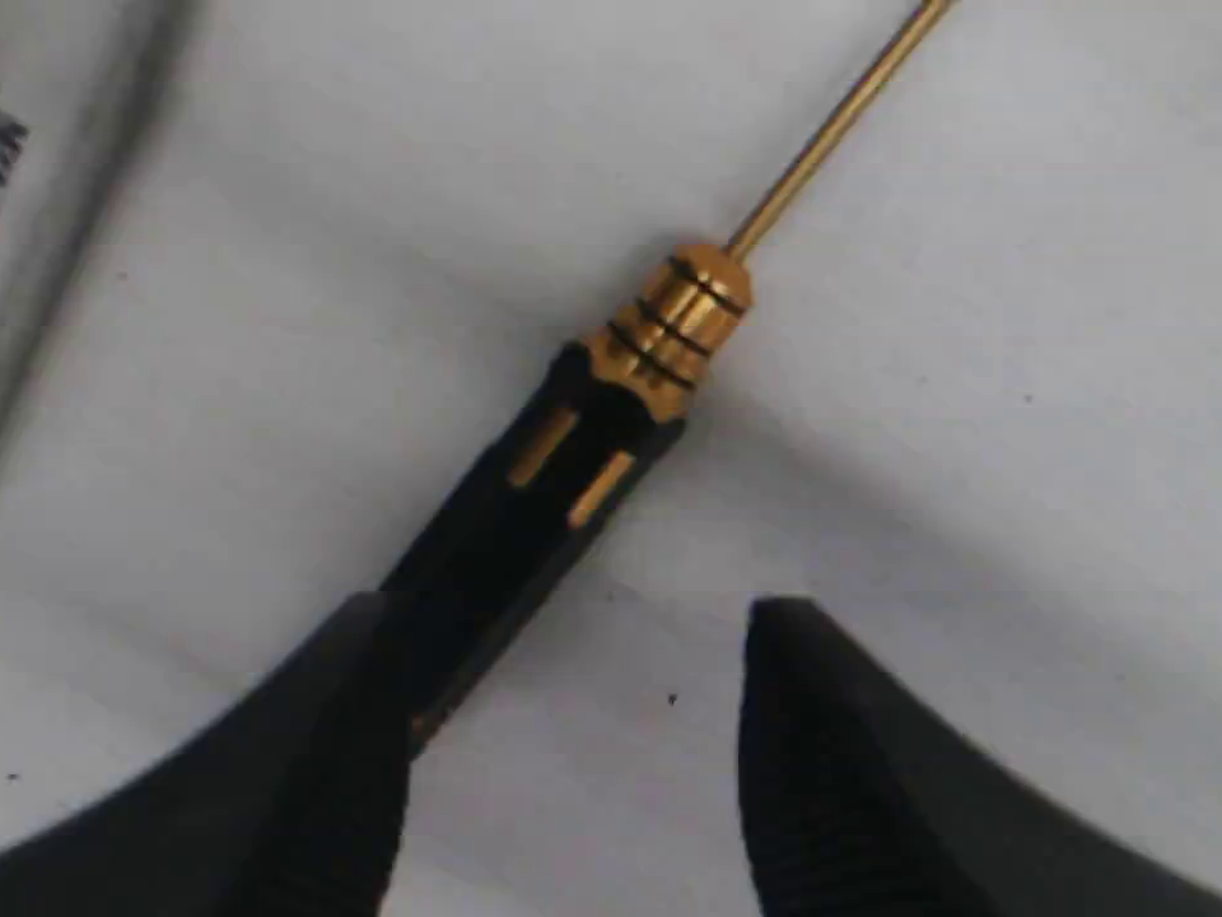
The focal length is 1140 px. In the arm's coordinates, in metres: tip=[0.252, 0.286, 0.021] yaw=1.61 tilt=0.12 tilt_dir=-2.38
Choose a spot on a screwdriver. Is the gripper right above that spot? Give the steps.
Screwdriver: pixel (568, 470)
Spot straight below the gripper: (595, 550)
Offset right in the picture ≈ -0.003 m
Offset up in the picture ≈ 0.015 m
Picture right, in the arm's axes = (cos(yaw), sin(yaw)) = (cos(1.61), sin(1.61)) = (-0.039, 0.999)
Picture up, in the arm's axes = (-sin(yaw), cos(yaw)) = (-0.999, -0.039)
Move = offset right × picture right + offset up × picture up = -0.003 × (-0.039, 0.999) + 0.015 × (-0.999, -0.039) = (-0.015, -0.004) m
Target = tip + move = (0.252, 0.286) + (-0.015, -0.004) = (0.237, 0.282) m
Distance to move = √((-0.015)² + (-0.004)²) = 0.016 m
Lined up (within 0.02 m)? 0.016 < 0.02, so yes
